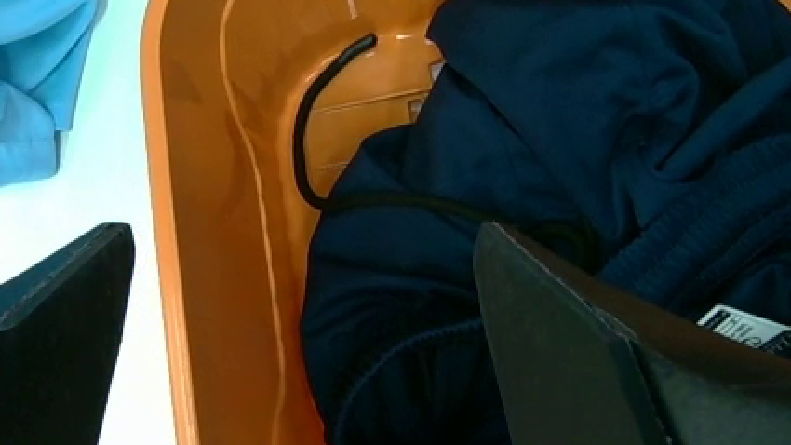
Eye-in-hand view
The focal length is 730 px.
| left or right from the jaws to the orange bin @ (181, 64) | left |
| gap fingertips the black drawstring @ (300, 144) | 25 cm |
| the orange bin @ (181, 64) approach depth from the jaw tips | 12 cm |
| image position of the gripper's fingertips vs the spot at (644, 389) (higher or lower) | higher |
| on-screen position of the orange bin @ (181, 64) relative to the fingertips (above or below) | above |
